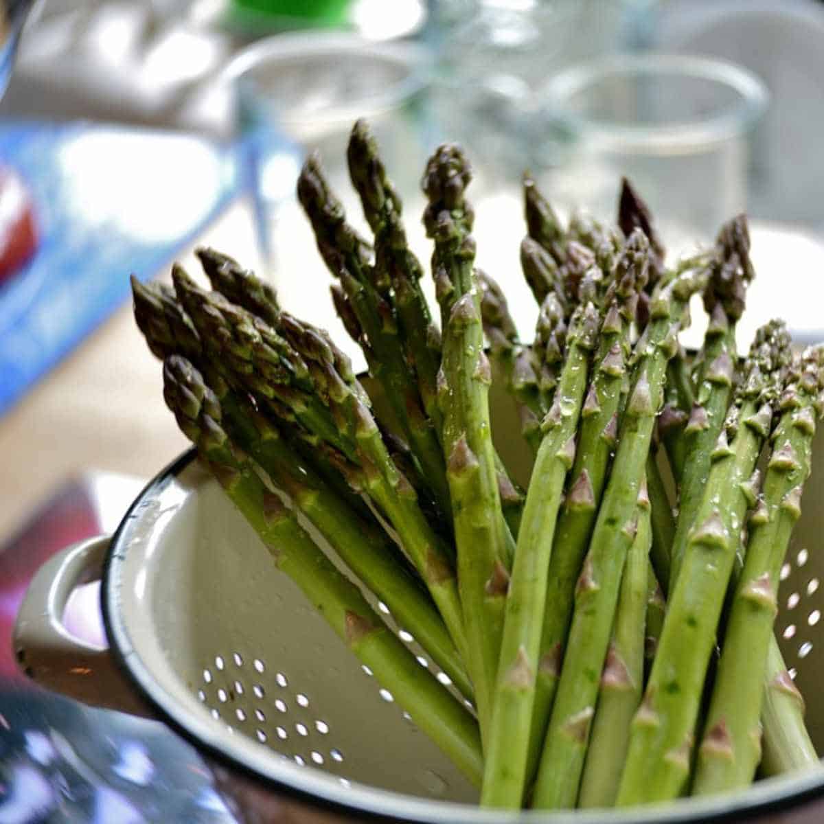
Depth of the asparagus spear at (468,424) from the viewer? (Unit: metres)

0.480 m.

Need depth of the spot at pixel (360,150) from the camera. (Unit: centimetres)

56.0 cm.

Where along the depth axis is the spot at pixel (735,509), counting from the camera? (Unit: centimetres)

46.2 cm.

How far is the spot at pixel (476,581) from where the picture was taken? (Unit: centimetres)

46.1 cm.

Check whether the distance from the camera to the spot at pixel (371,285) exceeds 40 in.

No.

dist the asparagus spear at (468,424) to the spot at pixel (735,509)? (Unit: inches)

2.7 in.

